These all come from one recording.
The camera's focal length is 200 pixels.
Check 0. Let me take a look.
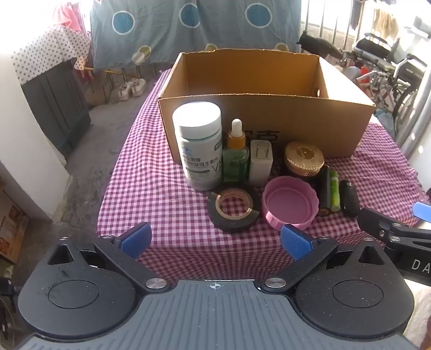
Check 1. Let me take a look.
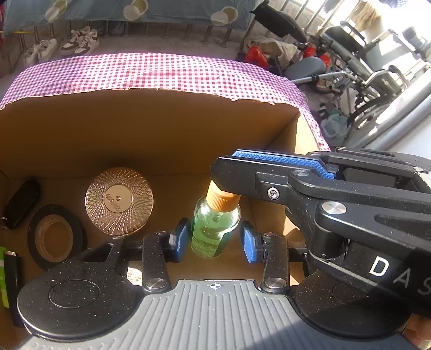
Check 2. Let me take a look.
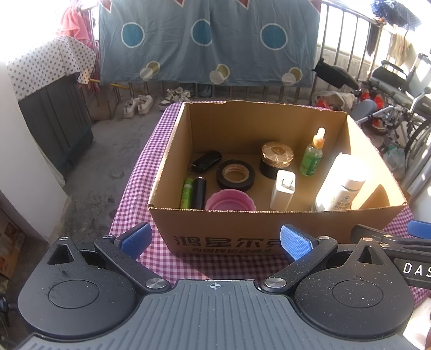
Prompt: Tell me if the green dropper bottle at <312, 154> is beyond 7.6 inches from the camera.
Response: Yes.

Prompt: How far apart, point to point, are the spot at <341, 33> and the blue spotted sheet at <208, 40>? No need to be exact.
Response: 40 inches.

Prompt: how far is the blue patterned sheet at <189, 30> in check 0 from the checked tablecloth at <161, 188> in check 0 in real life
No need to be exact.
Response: 57 inches.

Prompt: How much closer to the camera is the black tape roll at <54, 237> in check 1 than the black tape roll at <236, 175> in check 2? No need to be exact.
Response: 8 inches.

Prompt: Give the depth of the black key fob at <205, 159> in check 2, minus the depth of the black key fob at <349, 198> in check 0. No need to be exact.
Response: 5 inches.

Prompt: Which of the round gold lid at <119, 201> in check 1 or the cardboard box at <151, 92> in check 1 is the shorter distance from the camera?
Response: The cardboard box.

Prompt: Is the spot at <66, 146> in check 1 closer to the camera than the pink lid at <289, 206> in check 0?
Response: Yes.

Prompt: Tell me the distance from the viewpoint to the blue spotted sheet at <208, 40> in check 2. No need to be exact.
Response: 46 inches.

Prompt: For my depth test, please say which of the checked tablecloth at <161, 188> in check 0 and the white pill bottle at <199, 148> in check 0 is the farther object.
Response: The checked tablecloth.

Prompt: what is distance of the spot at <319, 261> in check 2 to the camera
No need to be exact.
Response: 3 inches.

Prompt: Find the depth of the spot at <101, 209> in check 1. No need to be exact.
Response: 5 inches.

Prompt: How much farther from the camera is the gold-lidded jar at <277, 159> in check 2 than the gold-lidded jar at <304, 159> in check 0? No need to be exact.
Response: 3 inches.

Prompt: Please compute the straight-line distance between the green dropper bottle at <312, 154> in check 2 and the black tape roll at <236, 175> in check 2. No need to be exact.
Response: 5 inches.

